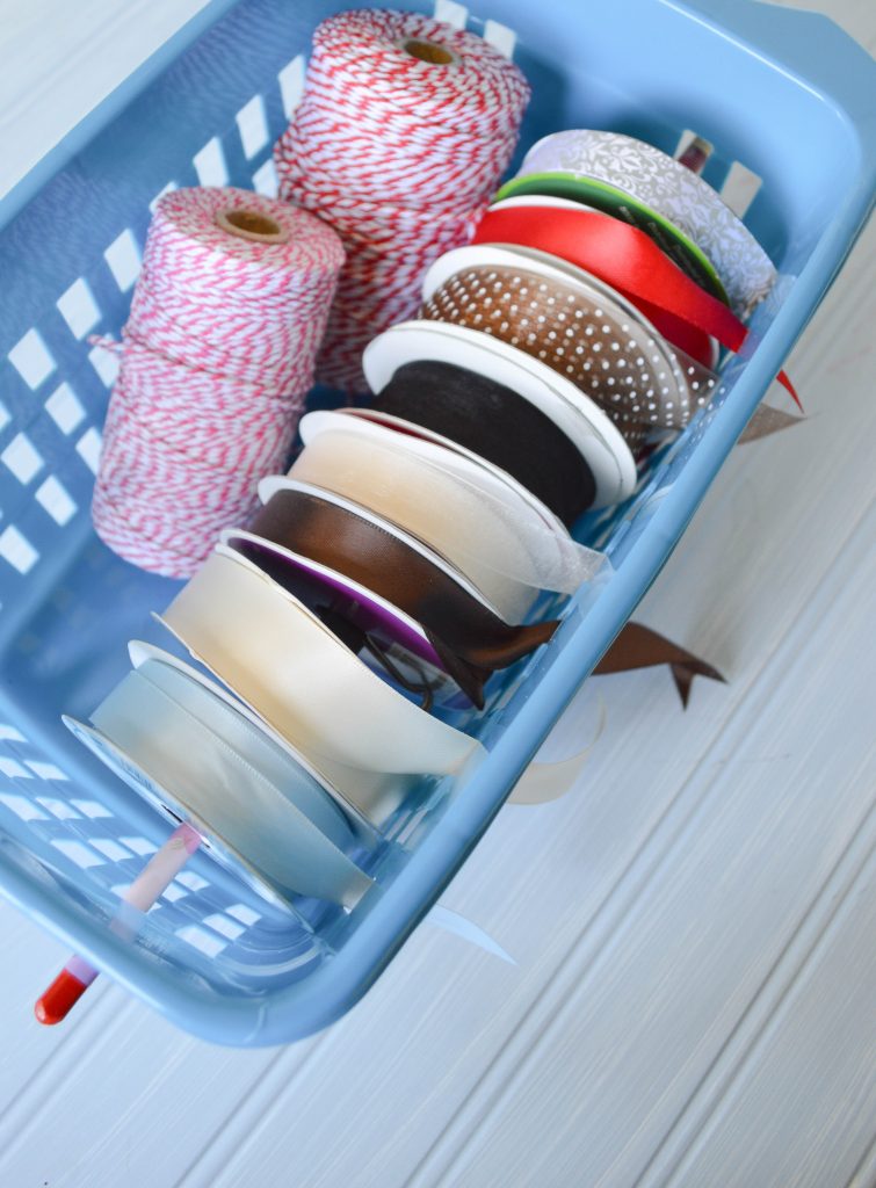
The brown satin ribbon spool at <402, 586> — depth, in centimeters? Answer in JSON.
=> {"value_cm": 48.2}
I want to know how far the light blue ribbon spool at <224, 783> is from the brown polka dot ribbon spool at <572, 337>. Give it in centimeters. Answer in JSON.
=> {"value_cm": 16.0}
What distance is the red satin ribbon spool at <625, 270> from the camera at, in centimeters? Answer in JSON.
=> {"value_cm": 51.4}
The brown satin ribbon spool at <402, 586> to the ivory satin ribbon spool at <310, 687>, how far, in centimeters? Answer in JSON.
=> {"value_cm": 3.8}
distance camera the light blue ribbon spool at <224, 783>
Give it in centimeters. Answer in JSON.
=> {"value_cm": 46.3}
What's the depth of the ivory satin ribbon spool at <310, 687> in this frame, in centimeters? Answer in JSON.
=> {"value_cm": 46.9}
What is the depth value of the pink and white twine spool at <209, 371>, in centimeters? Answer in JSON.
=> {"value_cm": 52.8}
